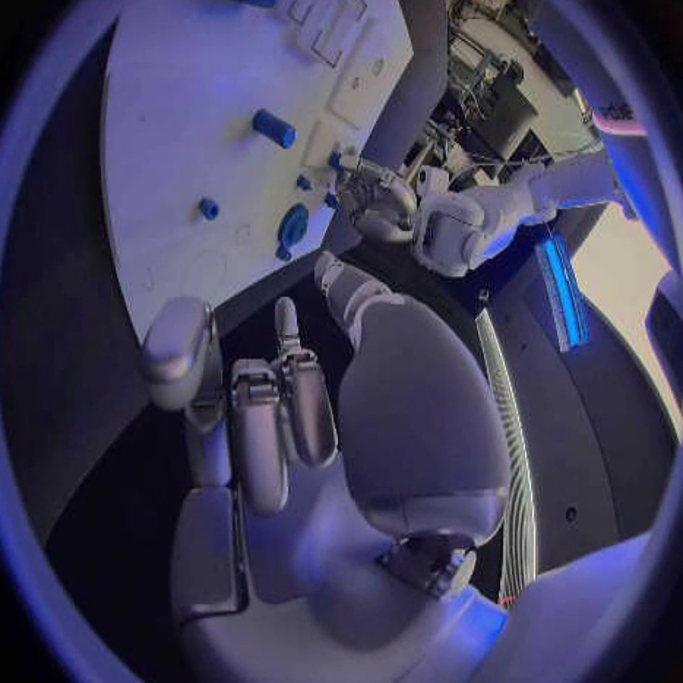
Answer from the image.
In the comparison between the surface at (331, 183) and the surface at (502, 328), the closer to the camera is the surface at (331, 183).
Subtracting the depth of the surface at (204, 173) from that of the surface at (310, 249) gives 0.314 metres.
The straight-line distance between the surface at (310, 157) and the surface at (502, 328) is 2.873 metres.
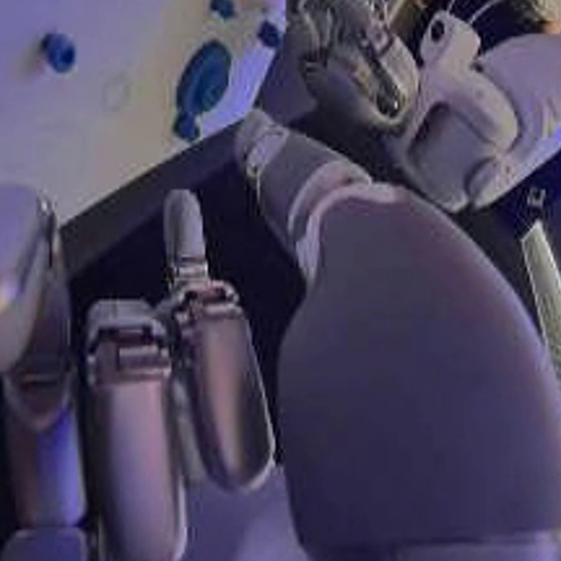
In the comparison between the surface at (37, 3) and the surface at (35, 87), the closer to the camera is the surface at (37, 3).
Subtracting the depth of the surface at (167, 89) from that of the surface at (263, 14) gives 0.051 metres.
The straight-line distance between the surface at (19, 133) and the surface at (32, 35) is 0.048 metres.
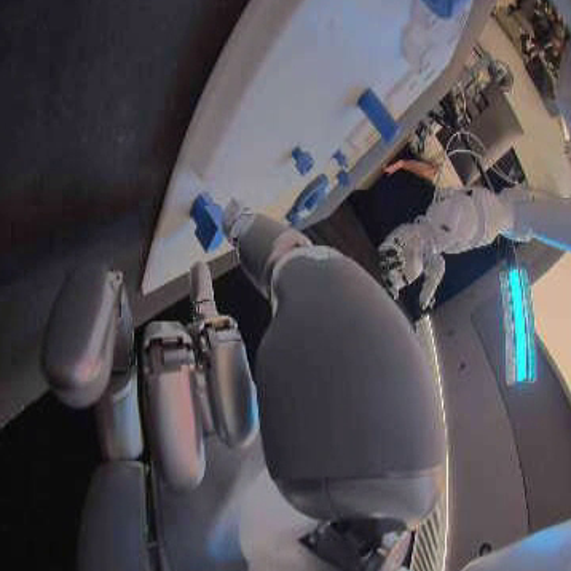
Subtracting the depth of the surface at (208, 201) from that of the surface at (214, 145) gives -0.035 metres.
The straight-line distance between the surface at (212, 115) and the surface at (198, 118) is 0.008 metres.
